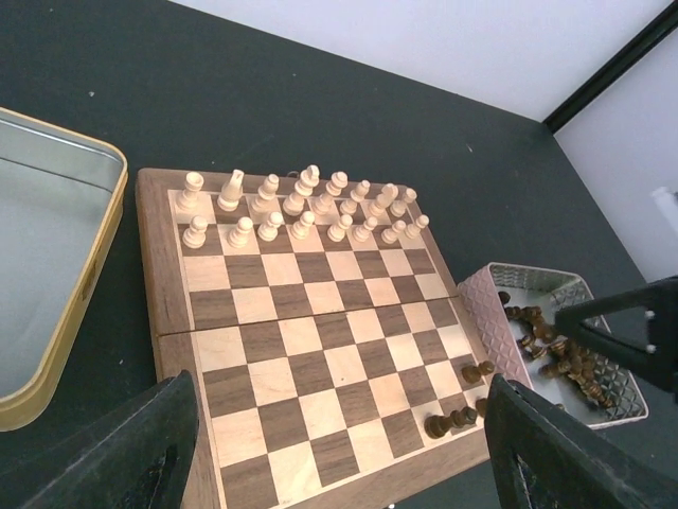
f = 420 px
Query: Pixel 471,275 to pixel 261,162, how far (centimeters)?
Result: 27.3 cm
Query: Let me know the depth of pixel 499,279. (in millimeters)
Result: 483 mm
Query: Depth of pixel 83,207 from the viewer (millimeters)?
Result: 314 mm
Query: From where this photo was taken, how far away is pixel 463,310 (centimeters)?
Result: 41.7 cm
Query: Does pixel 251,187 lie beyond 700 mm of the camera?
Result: no
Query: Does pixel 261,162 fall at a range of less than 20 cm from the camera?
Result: no
